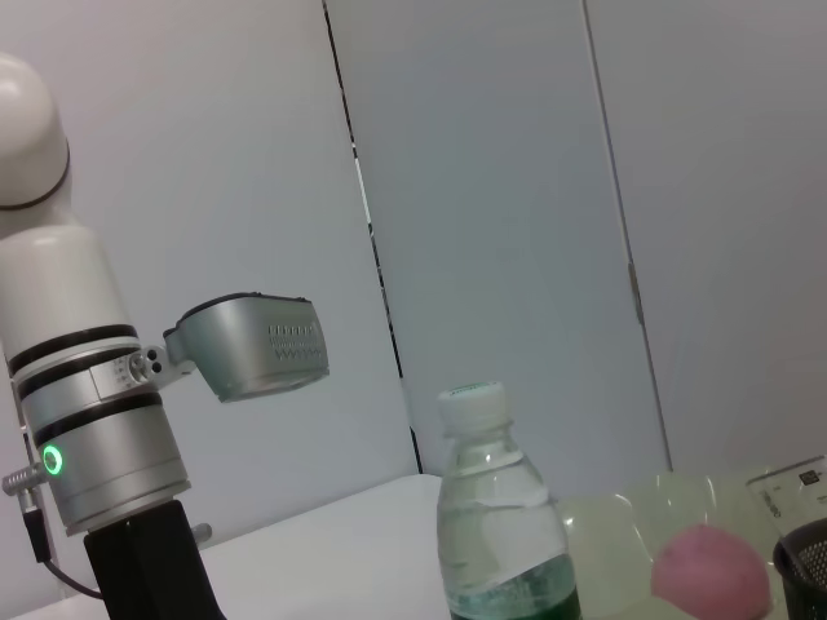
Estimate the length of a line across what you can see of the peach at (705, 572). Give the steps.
Real size ≈ 6.3 cm
Edge pixels: (653, 572), (766, 572)
Apparent size = 766 − 653 = 113 px
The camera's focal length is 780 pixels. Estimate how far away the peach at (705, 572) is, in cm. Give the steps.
Distance from the camera = focal length × real size ÷ apparent size = 780 × 6.3 ÷ 113 = 43.5 cm
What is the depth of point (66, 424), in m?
0.357
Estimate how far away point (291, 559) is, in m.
0.729
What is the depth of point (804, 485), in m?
0.255
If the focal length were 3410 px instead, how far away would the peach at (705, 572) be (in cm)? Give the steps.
Distance from the camera = focal length × real size ÷ apparent size = 3410 × 6.3 ÷ 113 = 190.1 cm
